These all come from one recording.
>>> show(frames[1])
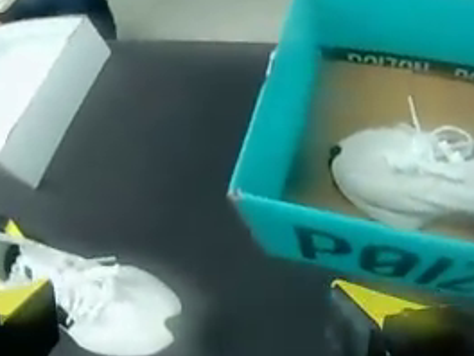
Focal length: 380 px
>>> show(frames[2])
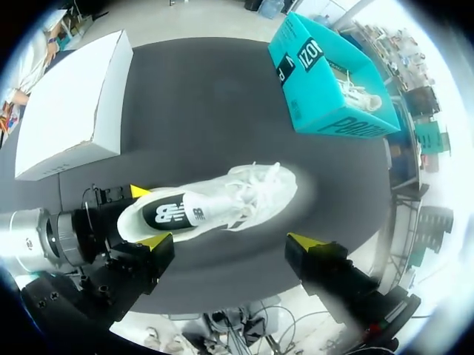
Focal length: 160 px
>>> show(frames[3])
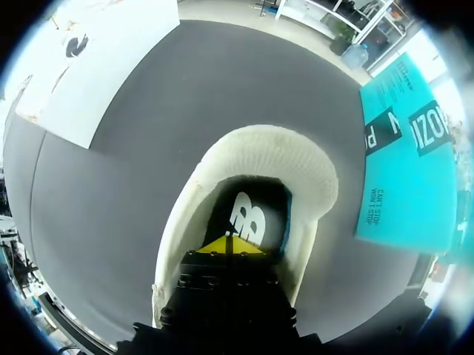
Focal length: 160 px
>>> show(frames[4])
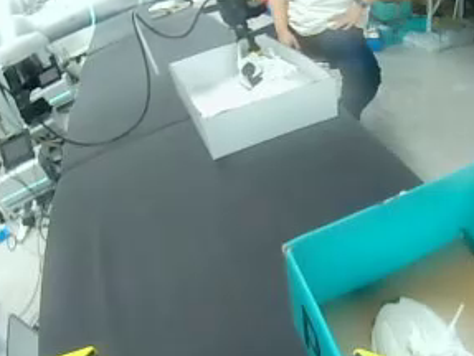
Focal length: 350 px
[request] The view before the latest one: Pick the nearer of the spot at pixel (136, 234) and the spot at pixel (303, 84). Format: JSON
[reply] {"answer": "spot at pixel (136, 234)"}
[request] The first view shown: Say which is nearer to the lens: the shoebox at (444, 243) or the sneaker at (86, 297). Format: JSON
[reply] {"answer": "shoebox"}
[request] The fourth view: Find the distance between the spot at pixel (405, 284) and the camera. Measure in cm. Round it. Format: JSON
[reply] {"answer_cm": 41}
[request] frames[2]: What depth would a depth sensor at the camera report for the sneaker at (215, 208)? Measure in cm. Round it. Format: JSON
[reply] {"answer_cm": 20}
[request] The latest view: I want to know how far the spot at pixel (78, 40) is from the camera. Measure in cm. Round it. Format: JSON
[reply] {"answer_cm": 398}
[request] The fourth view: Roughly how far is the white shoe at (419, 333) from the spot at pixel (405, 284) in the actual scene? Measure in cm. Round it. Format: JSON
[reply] {"answer_cm": 13}
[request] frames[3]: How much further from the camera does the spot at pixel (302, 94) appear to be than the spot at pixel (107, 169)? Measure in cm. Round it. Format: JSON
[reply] {"answer_cm": 3}
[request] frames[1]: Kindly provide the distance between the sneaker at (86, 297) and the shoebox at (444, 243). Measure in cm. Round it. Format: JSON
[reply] {"answer_cm": 33}
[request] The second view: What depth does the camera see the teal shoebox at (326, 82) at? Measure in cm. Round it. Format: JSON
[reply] {"answer_cm": 19}
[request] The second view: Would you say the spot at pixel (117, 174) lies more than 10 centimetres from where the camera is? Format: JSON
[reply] {"answer": true}
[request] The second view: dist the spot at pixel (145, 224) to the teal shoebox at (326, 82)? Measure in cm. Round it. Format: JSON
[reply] {"answer_cm": 38}
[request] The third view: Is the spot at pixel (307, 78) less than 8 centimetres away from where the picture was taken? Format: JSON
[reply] {"answer": false}
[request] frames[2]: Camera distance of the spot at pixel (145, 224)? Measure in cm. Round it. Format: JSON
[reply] {"answer_cm": 21}
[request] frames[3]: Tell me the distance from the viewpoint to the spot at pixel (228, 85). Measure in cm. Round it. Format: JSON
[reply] {"answer_cm": 17}
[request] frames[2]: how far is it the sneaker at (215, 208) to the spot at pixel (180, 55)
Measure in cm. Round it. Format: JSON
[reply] {"answer_cm": 36}
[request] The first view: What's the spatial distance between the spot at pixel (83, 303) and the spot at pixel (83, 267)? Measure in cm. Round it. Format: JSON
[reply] {"answer_cm": 4}
